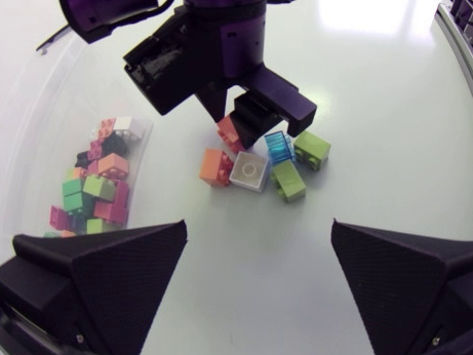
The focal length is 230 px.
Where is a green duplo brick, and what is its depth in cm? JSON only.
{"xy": [100, 186], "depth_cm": 21.6}
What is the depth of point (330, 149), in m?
0.242
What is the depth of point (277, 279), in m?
0.209
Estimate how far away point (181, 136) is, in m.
0.284
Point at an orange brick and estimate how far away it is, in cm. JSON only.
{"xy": [217, 163], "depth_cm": 22.7}
